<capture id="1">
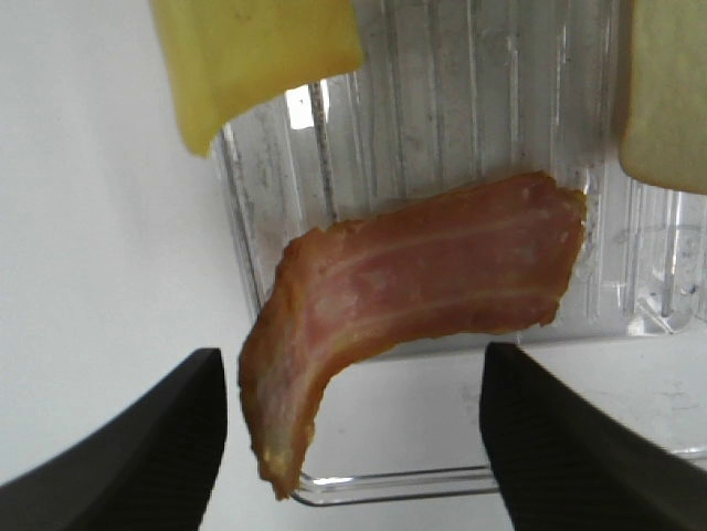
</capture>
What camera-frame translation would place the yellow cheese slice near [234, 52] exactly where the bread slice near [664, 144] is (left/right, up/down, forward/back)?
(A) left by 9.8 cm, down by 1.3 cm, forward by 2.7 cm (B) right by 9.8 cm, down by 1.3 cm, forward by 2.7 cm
(B) right by 9.8 cm, down by 1.3 cm, forward by 2.7 cm
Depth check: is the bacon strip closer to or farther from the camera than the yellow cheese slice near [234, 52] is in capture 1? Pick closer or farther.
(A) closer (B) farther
(B) farther
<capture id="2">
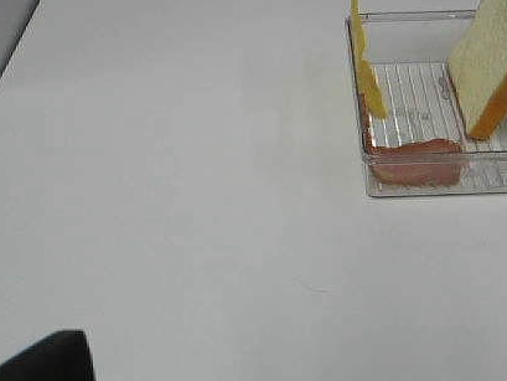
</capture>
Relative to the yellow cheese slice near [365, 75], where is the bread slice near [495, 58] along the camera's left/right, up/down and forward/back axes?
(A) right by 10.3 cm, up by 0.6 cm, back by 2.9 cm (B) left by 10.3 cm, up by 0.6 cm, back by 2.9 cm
(A) right by 10.3 cm, up by 0.6 cm, back by 2.9 cm
